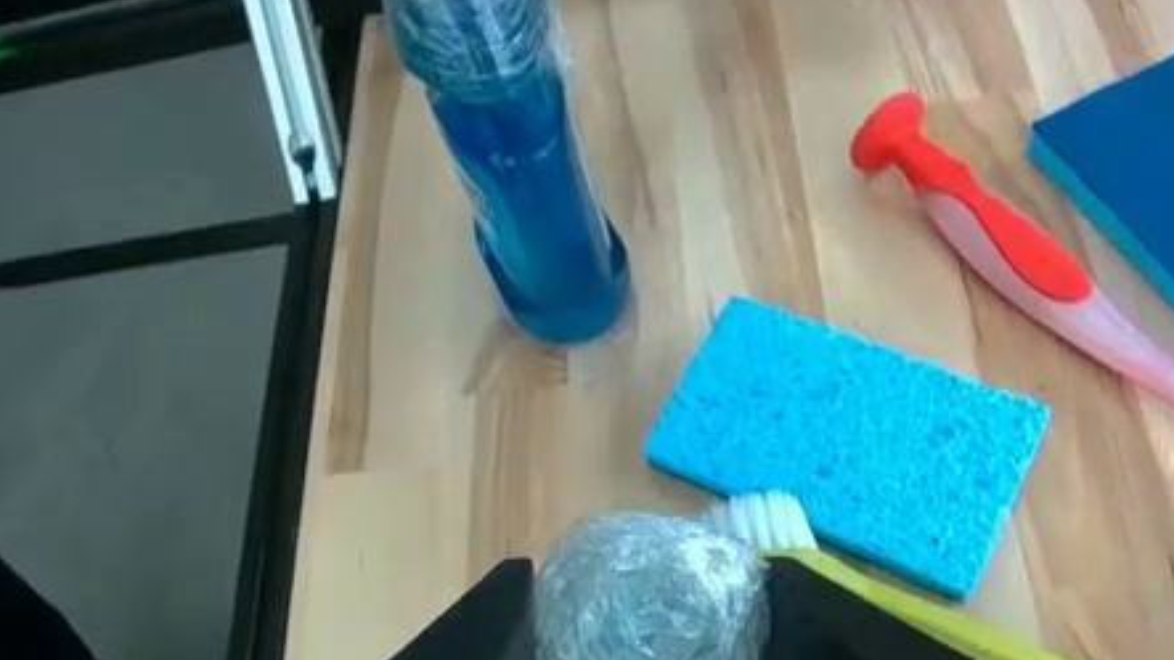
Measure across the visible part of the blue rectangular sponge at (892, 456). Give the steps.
True size ≈ 10.3 cm
Endpoints: (686, 368), (1010, 507)
Size in pixels = √((1010 − 686)² + (507 − 368)²) = 353 px
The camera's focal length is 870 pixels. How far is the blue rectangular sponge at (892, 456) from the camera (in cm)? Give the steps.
Distance from the camera = focal length × true size / size in pixels = 870 × 10.3 / 353 = 25.4 cm
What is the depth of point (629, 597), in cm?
10.7
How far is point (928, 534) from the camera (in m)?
0.243
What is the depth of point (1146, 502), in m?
0.245
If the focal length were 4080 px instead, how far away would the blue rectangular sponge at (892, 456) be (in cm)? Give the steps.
Distance from the camera = focal length × true size / size in pixels = 4080 × 10.3 / 353 = 119.0 cm
